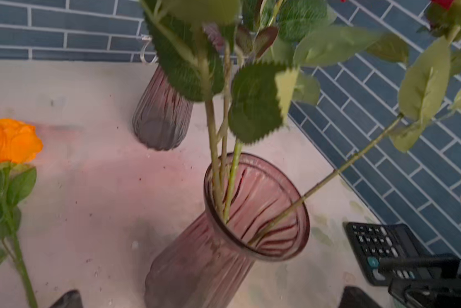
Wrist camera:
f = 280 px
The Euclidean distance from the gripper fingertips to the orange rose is 38.4 centimeters.
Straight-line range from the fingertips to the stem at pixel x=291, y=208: 17.2 centimeters.
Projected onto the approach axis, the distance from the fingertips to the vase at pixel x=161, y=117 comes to 37.8 centimeters.
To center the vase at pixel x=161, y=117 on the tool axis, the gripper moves 7.8 centimeters to the left and 9.3 centimeters down.
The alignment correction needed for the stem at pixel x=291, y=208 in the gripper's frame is 7.5 centimeters to the right and 7.6 centimeters down.
